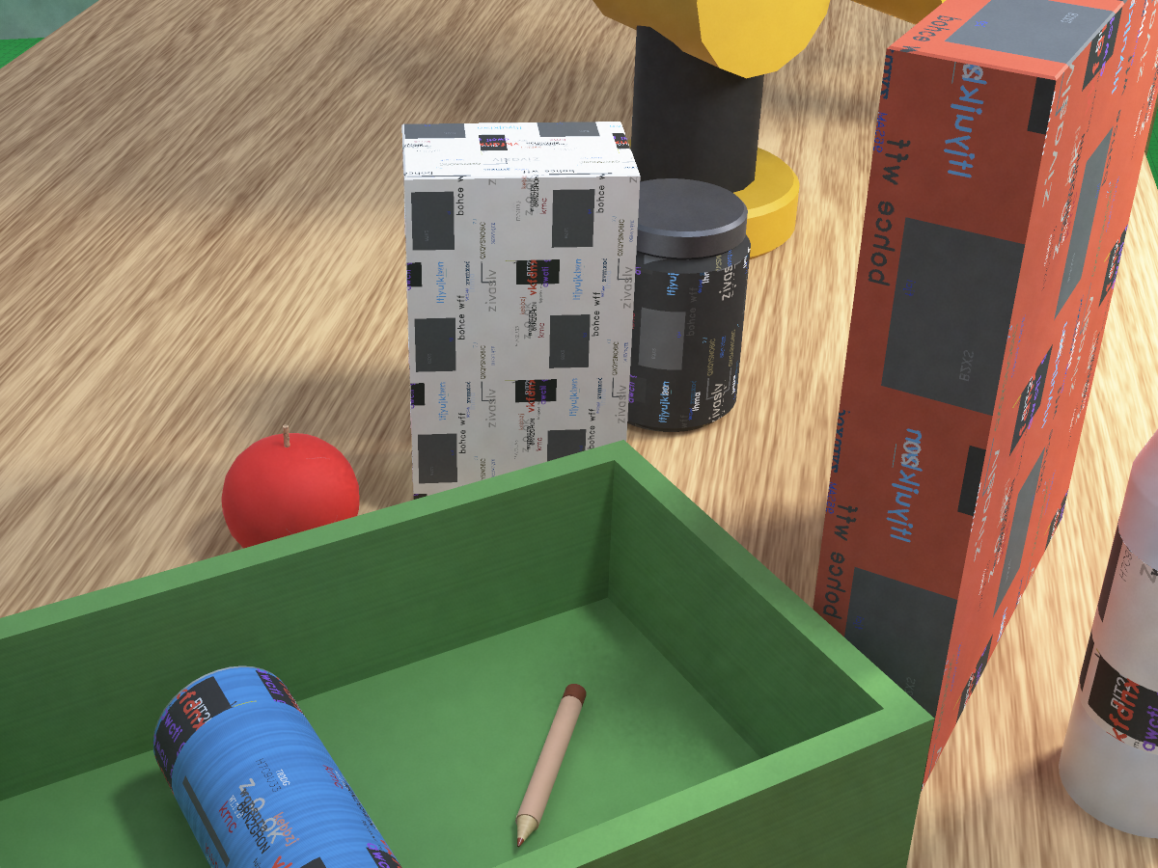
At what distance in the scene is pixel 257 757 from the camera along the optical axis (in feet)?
1.799

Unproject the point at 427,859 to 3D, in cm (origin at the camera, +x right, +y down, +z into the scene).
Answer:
(-5.4, 15.3, 58.2)

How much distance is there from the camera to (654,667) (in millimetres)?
676

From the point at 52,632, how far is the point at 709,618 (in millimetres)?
247

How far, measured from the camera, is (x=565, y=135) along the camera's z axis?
721 mm

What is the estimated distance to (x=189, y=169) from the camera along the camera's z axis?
111.9cm

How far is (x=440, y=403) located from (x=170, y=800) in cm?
21.8

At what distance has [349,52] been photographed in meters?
1.336

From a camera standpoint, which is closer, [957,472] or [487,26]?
[957,472]

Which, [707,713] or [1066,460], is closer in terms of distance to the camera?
[707,713]

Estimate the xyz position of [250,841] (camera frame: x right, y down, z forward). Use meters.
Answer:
(-0.106, 0.131, 0.524)

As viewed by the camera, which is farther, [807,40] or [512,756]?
[807,40]

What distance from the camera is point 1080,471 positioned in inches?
32.34

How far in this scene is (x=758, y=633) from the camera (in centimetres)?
61.0

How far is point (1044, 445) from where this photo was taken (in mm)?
661

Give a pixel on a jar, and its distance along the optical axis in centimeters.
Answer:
[687,305], 79.7 centimeters

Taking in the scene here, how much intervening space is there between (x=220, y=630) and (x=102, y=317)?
1.220ft

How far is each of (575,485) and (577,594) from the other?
0.058 meters
